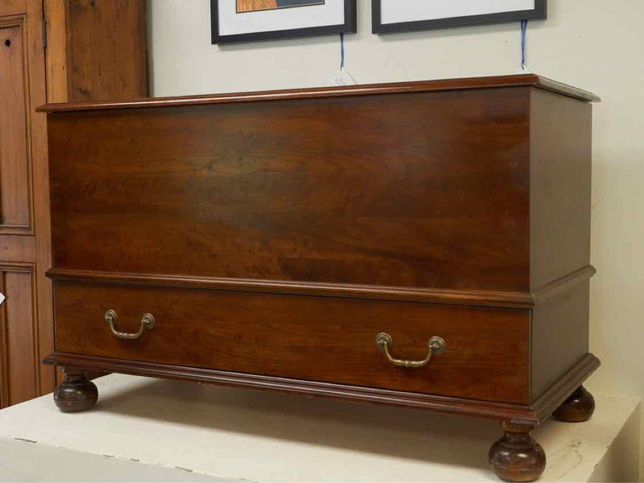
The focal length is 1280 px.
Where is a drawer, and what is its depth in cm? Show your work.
Position in the image: (305, 339)
Edges: (57, 316), (527, 358)
Span in the image = sqrt((527 - 57)**2 + (358 - 316)**2) = 472 px
Real span ~ 98.6 cm
Depth = focal length * real span / span in the image = 1280 * 98.6 / 472 = 267.4 cm
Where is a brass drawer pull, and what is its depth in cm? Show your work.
Position in the image: (431, 345)
Edges: (376, 346), (444, 351)
Span in the image = sqrt((444 - 376)**2 + (351 - 346)**2) = 68 px
Real span ~ 13.6 cm
Depth = focal length * real span / span in the image = 1280 * 13.6 / 68 = 256.0 cm
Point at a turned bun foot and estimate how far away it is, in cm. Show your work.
Position in the image: (75, 392)
Edges: (71, 367), (78, 411)
Span in the image = sqrt((78 - 71)**2 + (411 - 367)**2) = 45 px
Real span ~ 10.4 cm
Depth = focal length * real span / span in the image = 1280 * 10.4 / 45 = 295.8 cm
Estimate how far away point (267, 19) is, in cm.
334.0
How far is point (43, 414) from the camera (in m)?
2.969
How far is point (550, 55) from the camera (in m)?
3.041
